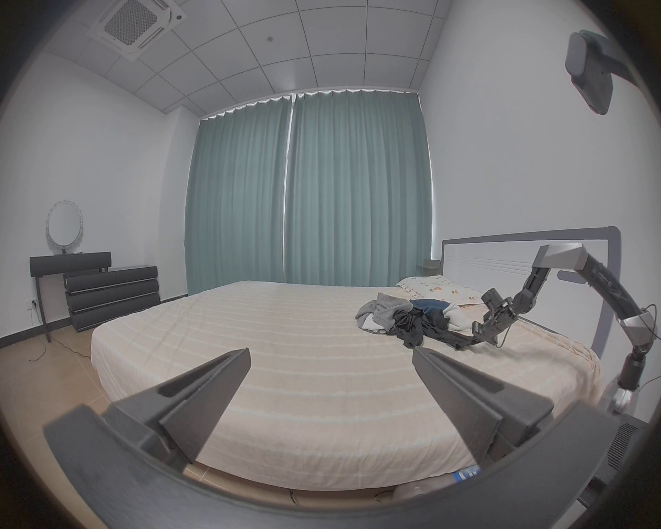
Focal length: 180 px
Q1. I'm trying to tell which is farther from the camera, the surface at (191, 178) or the surface at (268, 387).
A1. surface at (191, 178)

Q2. Depth check: is the surface at (173, 219) in front of the surface at (439, 192) from the camera's point of view?
A2. nope

Q3. distance camera the surface at (396, 173)
Report lengths in m.
A3. 1.8

